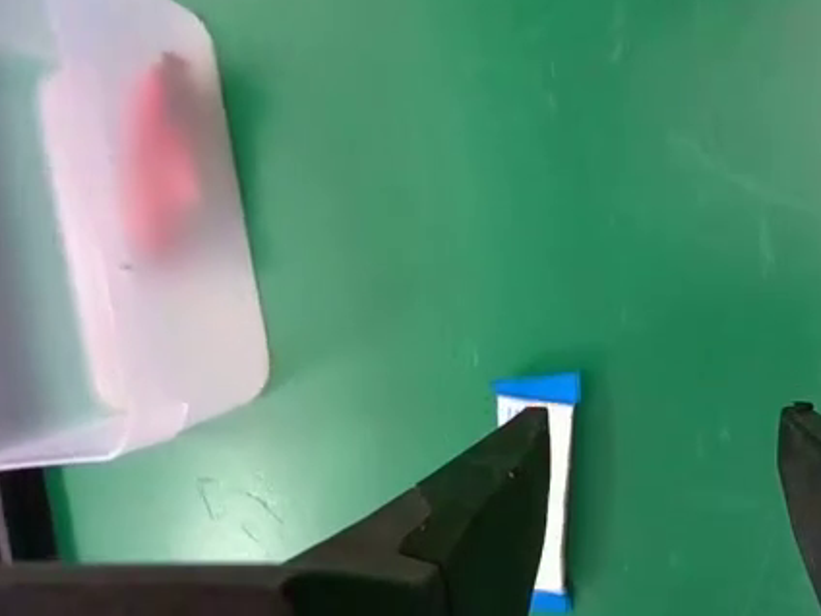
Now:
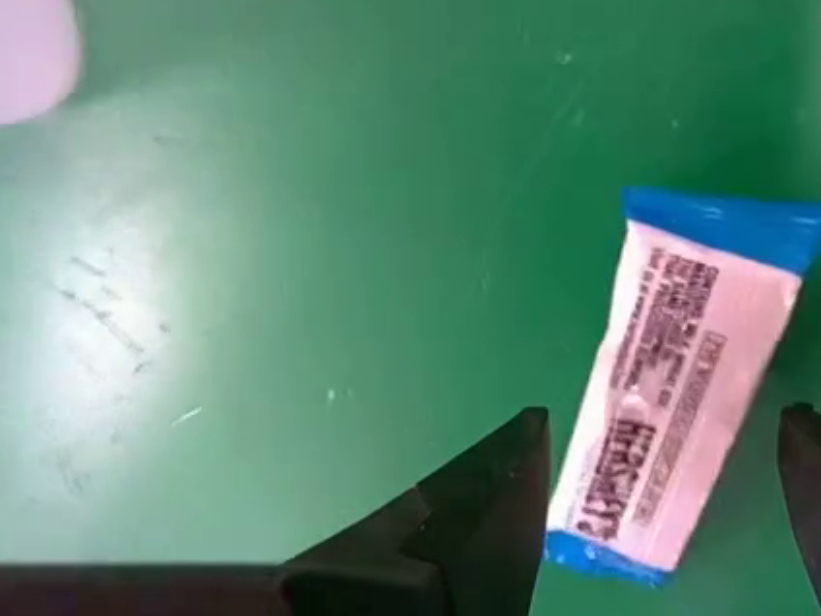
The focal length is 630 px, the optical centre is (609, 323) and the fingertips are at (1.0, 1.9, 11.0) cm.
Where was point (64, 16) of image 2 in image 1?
[260, 332]
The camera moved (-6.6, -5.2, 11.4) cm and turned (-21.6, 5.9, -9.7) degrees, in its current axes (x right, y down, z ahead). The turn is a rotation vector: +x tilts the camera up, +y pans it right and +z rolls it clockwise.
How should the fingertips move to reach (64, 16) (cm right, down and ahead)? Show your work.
In image 1: (260, 332)
Lens distortion: small
With the camera's turn undone = (260, 332) rotated by (21.6, -5.9, 9.7) degrees = (157, -2)
Disparity in x = 157 - 64 = 93 px
Pixels from centre = 157 - 609 = -452 px
Depth = (focal length * move right - pixels from centre * move ahead) / disparity = (630 * (-6.6) - (-452) * 11.4) / 93 = (-4158 - (-5152.8)) / 93 = 994.8 / 93 = 10.7 cm
Right of the camera = (x - centre x) * depth / focal length = (64 - 609) * 10.7 / 630 = -9.3 cm
Down from the camera = (y - centre y) * depth / focal length = (16 - 323) * 10.7 / 630 = -5.2 cm
From the fingertips = (right, down, depth) - fingertips = (-9.3, -5.2, 10.7) - (1.0, 1.9, 11.0) = (-10.3, -7.1, -0.3) cm
Between the fingers? no
